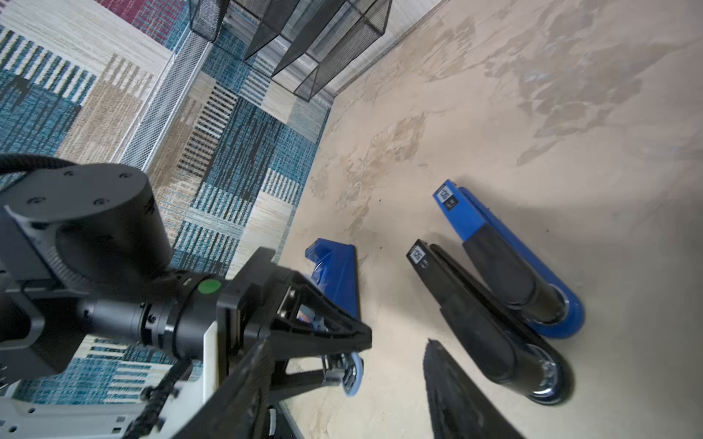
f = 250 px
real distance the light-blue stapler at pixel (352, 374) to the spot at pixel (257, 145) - 67.8 cm
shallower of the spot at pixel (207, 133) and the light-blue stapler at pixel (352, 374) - The light-blue stapler at pixel (352, 374)
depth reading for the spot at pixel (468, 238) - 19.9 cm
